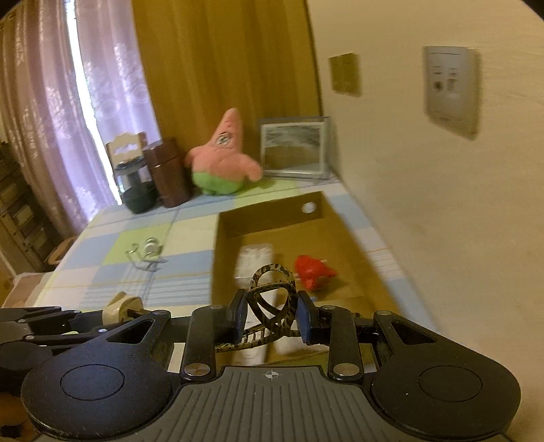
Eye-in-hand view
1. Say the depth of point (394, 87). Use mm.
285 millimetres
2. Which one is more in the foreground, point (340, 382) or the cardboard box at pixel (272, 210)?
point (340, 382)
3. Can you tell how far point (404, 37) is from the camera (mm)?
211 millimetres
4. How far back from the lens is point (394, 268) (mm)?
390 millimetres
